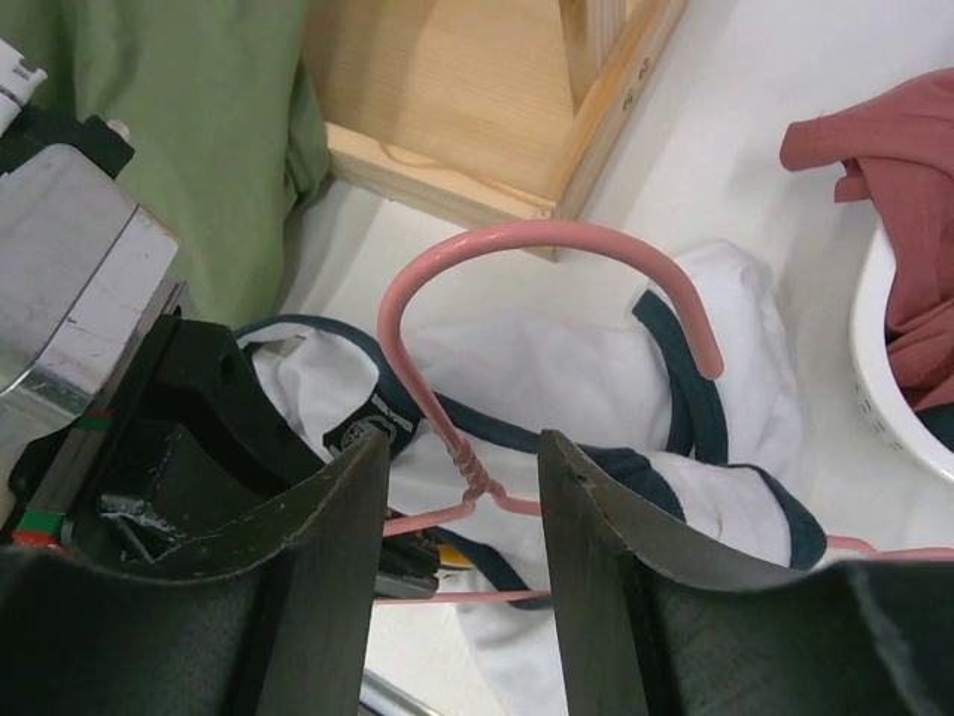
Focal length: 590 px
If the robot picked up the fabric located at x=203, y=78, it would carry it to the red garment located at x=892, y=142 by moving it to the right in the frame.
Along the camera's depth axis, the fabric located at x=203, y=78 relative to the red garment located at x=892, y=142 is farther.
